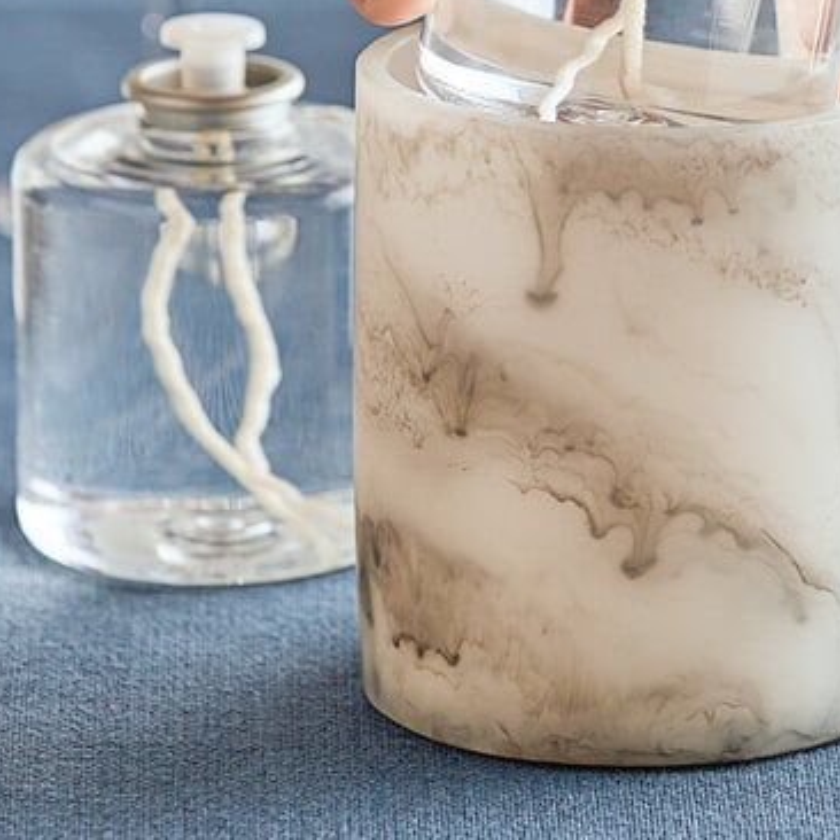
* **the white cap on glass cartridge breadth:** 1.9 cm.
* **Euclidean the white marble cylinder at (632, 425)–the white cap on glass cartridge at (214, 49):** 13.7 cm.
